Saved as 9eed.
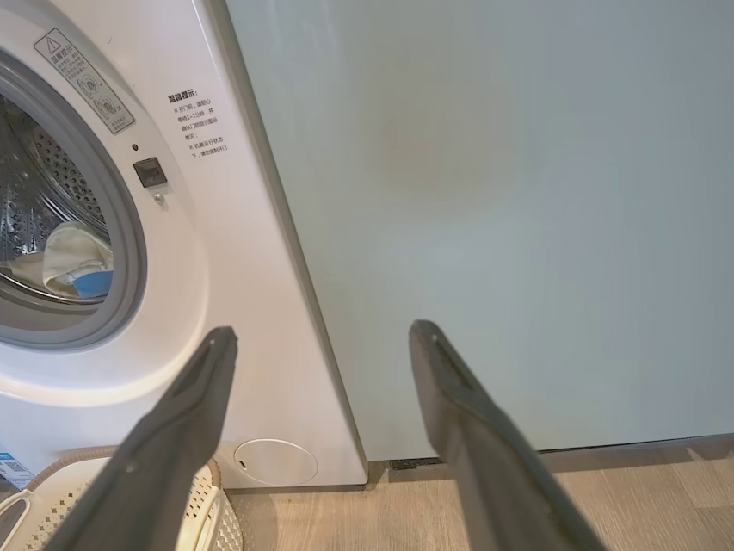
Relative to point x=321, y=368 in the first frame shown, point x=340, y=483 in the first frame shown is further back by 121 mm.
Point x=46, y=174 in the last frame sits 657 mm from the camera.
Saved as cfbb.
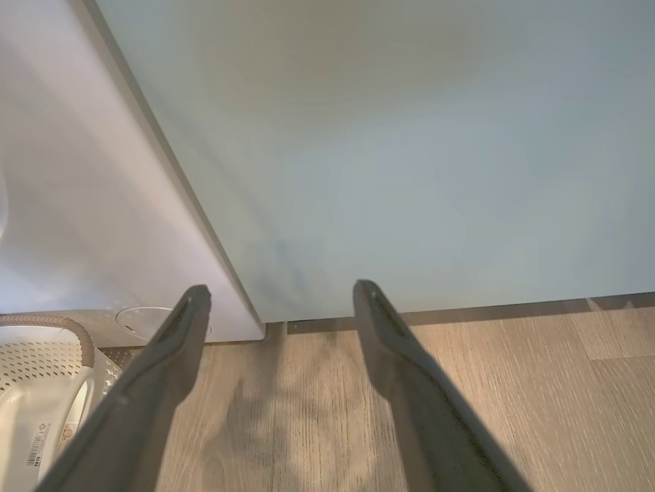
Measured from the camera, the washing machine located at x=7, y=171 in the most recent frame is 186 mm away.
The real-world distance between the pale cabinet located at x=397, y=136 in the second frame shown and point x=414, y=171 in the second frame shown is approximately 30 mm.
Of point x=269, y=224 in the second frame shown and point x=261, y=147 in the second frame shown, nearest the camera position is point x=261, y=147 in the second frame shown.
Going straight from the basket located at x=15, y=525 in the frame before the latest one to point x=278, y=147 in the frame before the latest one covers 564 mm.
